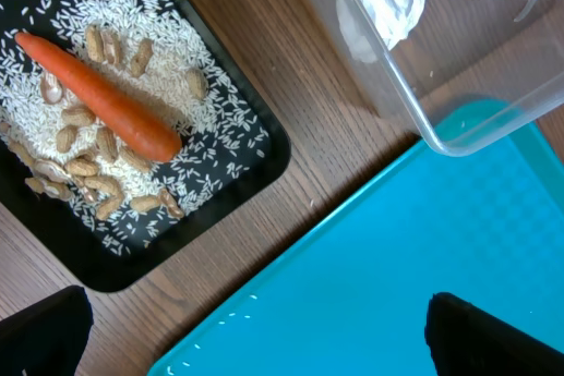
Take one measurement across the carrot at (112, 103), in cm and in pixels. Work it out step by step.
True size ≈ 12.5 cm
Edge pixels: (39, 37), (172, 157)
Apparent size = √((172 - 39)² + (157 - 37)²) = 179 px
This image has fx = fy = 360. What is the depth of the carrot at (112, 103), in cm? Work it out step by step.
Depth = focal length × true size / apparent size = 360 × 12.5 / 179 = 25.1 cm
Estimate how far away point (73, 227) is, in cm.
28.4
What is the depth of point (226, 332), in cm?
32.2
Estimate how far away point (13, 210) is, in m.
0.248
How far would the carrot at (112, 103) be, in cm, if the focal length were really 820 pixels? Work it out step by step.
Depth = focal length × true size / apparent size = 820 × 12.5 / 179 = 57.3 cm
